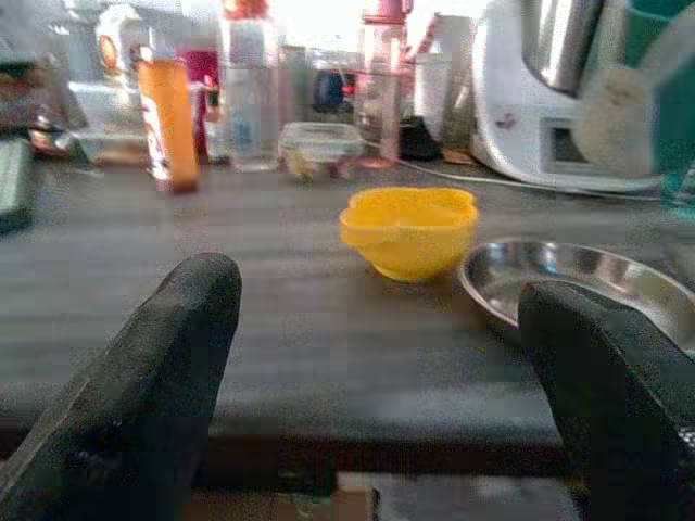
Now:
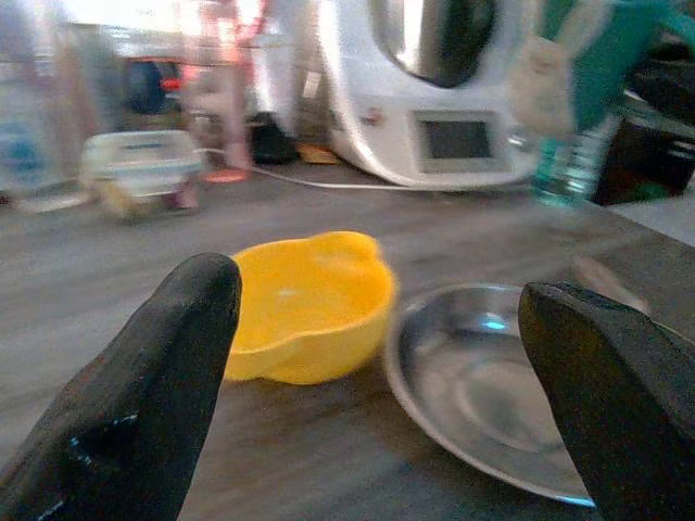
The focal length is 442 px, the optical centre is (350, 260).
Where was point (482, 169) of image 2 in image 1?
[605, 175]
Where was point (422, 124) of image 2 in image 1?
[552, 130]
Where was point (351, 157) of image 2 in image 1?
[484, 158]
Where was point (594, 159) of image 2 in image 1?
out of view
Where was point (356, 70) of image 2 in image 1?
[499, 82]
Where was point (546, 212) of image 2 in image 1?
[666, 218]
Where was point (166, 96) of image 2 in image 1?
[344, 99]
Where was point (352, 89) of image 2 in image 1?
[491, 98]
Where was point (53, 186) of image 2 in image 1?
[257, 155]
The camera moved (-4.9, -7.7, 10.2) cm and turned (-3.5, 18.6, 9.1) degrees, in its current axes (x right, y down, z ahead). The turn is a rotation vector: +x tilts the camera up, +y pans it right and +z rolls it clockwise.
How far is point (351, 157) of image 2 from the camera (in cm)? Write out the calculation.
In image 1: (484, 158)
Lens distortion: small
Without the rotation = (484, 158) rotated by (3.5, -18.6, -9.1) degrees = (319, 125)
Disparity in x = 319 - 351 = -32 px
Pixels from centre = 319 - 350 = -31 px
Depth = (focal length * move right - pixels from centre * move ahead) / disparity = (442 * (-4.9) - (-31) * 10.2) / (-32) = (-2165.8 - (-316.2)) / (-32) = -1849.6 / (-32) = 57.8 cm
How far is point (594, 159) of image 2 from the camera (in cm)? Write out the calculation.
In image 1: out of view, so can't triangulate
Estimated depth: about 52.8 cm
